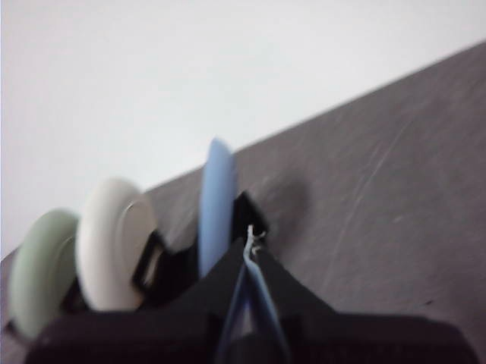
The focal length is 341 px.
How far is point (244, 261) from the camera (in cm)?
10.9
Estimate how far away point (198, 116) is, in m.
0.79
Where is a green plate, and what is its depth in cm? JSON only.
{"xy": [41, 268], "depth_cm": 45.3}
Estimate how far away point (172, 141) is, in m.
0.83
